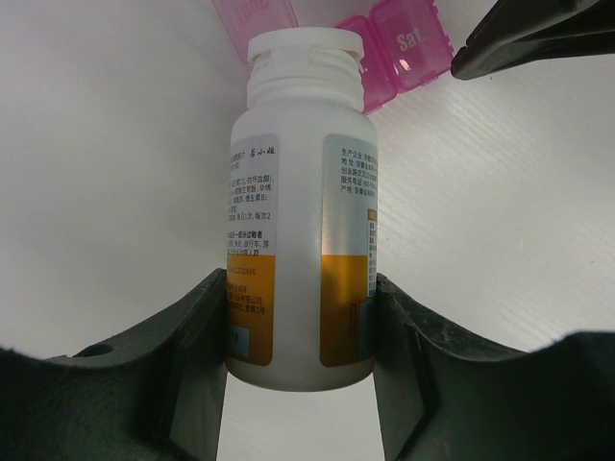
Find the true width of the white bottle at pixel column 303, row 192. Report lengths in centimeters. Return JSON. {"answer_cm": 4.6}
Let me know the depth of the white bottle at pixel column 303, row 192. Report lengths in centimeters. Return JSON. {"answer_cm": 10.5}
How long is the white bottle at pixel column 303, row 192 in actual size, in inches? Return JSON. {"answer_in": 4.1}
